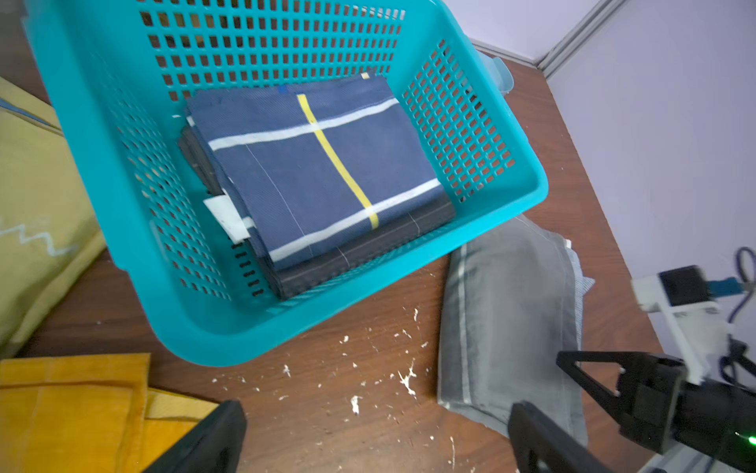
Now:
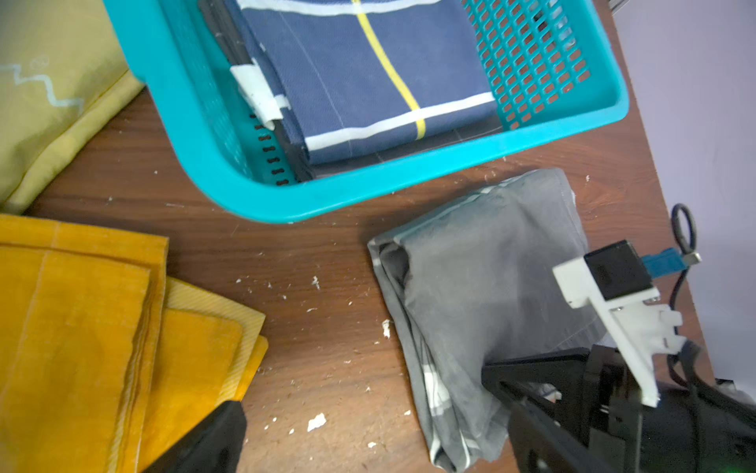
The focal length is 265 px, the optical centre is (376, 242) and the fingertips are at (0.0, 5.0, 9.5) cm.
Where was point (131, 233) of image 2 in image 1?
[116, 355]
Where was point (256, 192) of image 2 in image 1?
[223, 342]
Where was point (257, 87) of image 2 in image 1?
[227, 214]
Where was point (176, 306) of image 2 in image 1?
[156, 416]
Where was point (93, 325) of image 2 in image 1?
[80, 449]
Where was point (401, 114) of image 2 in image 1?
[356, 213]
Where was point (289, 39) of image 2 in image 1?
[254, 169]
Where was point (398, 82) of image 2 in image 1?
[352, 185]
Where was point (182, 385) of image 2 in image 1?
out of view
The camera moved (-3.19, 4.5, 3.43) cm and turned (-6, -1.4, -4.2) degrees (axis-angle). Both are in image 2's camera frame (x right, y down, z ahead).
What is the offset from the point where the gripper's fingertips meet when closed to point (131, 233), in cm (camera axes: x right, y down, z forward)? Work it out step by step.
In image 1: (116, 355)
Lens distortion: small, but non-square pixels can throw off triangulation
Depth ≈ 15.4 cm
Right of the camera = (x - centre x) × depth / focal length = (131 - 376) × 15.4 / 265 = -14.2 cm
Down from the camera = (y - centre y) × depth / focal length = (233 - 242) × 15.4 / 265 = -0.5 cm
Offset = (right, down, depth) - fingertips = (-14.2, -0.5, 15.4) - (0.0, 5.0, 9.5) = (-14.2, -5.5, 5.9) cm
Between the fingers? no
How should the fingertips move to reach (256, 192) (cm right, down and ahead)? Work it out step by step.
In image 1: (223, 342)
Lens distortion: small, but non-square pixels can throw off triangulation
Depth ≈ 10.0 cm
Right of the camera ≈ -4.5 cm
Down from the camera ≈ -1.7 cm
Offset = (right, down, depth) - fingertips = (-4.5, -1.7, 10.0) - (0.0, 5.0, 9.5) = (-4.5, -6.7, 0.5) cm
Between the fingers? no
